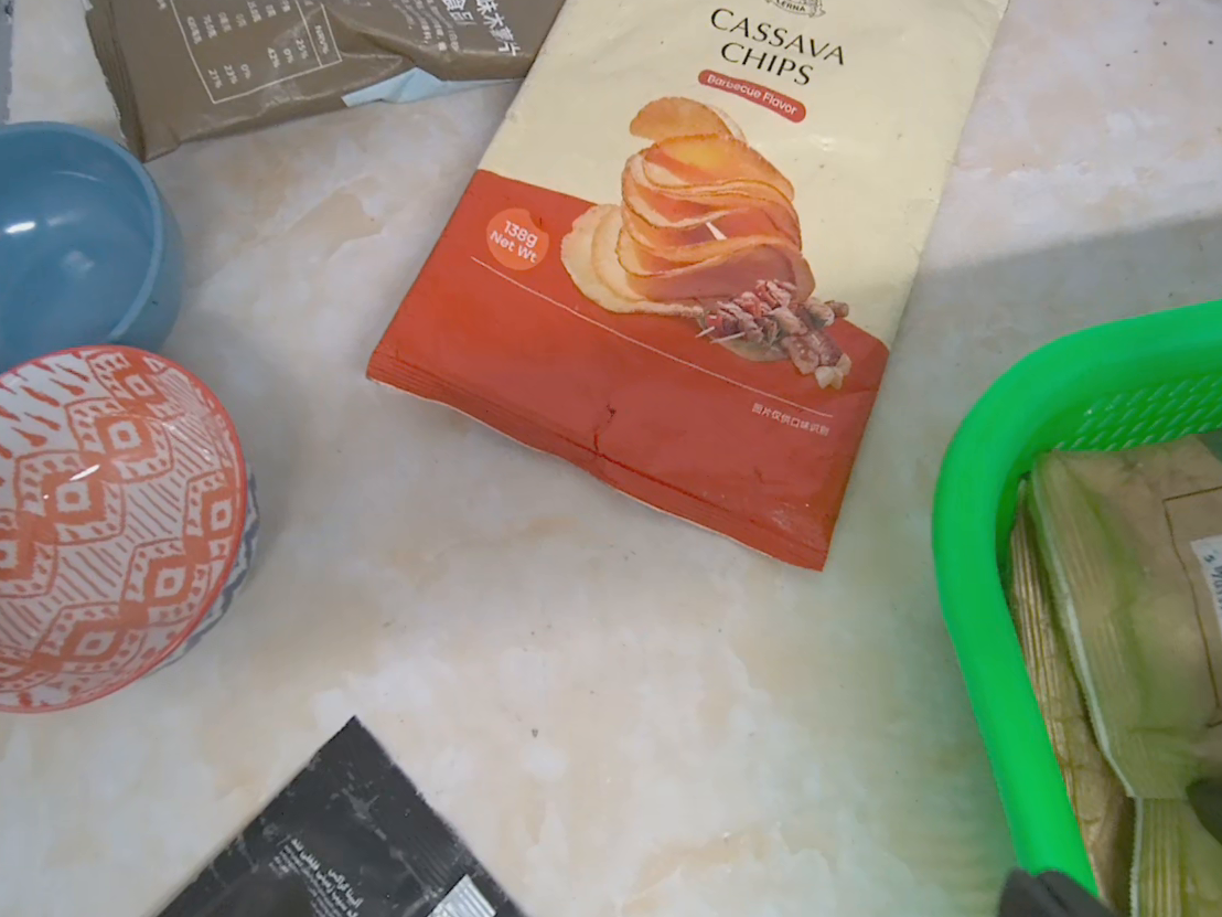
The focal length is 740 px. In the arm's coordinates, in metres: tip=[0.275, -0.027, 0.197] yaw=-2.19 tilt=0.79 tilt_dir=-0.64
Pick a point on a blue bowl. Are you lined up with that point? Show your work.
Blue bowl: at (23, 247)
Spot straight below the gripper: (624, 788)
Gap right in the image ≈ -0.255 m
Gap up in the image ≈ 0.203 m
Image right, in the arm's axes = (cos(yaw), sin(yaw)) = (cos(-2.19), sin(-2.19)) = (-0.580, -0.814)
Image up, in the arm's axes = (-sin(yaw), cos(yaw)) = (0.814, -0.580)
Move = gap right × image right + gap up × image up = -0.255 × (-0.580, -0.814) + 0.203 × (0.814, -0.580) = (0.313, 0.090) m
Target = tip + move = (0.275, -0.027) + (0.313, 0.090) = (0.588, 0.063) m
Distance to move = √(0.313² + 0.090²) = 0.326 m
Lined up (within 0.02 m)? 0.326 ≥ 0.02, so no
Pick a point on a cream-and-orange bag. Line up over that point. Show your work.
Cream-and-orange bag: at (662, 284)
Spot straight below the gripper: (624, 788)
Gap right in the image ≈ 0.016 m
Gap up in the image ≈ 0.182 m
Image right, in the arm's axes = (cos(yaw), sin(yaw)) = (cos(-2.19), sin(-2.19)) = (-0.580, -0.814)
Image up, in the arm's axes = (-sin(yaw), cos(yaw)) = (0.814, -0.580)
Move = gap right × image right + gap up × image up = 0.016 × (-0.580, -0.814) + 0.182 × (0.814, -0.580) = (0.139, -0.119) m
Target = tip + move = (0.275, -0.027) + (0.139, -0.119) = (0.414, -0.146) m
Distance to move = √(0.139² + (-0.119)²) = 0.183 m
Lined up to begin with (within 0.02 m)? 0.183 ≥ 0.02, so no
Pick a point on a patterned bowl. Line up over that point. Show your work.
Patterned bowl: at (74, 509)
Spot straight below the gripper: (624, 788)
Gap right in the image ≈ -0.205 m
Gap up in the image ≈ 0.093 m
Image right, in the arm's axes = (cos(yaw), sin(yaw)) = (cos(-2.19), sin(-2.19)) = (-0.580, -0.814)
Image up, in the arm's axes = (-sin(yaw), cos(yaw)) = (0.814, -0.580)
Move = gap right × image right + gap up × image up = -0.205 × (-0.580, -0.814) + 0.093 × (0.814, -0.580) = (0.195, 0.113) m
Target = tip + move = (0.275, -0.027) + (0.195, 0.113) = (0.470, 0.086) m
Distance to move = √(0.195² + 0.113²) = 0.225 m
Lined up to begin with (within 0.02 m)? 0.225 ≥ 0.02, so no
